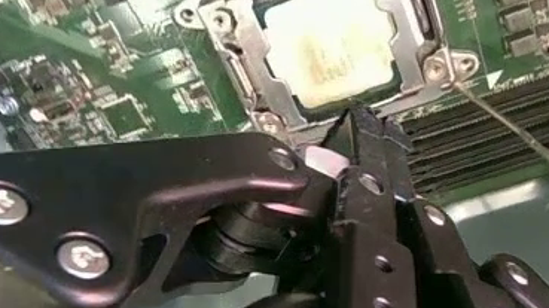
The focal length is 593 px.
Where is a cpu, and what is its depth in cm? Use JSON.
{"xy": [325, 45], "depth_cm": 22.0}
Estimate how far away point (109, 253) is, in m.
0.071
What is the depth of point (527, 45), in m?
0.221
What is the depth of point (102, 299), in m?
0.066
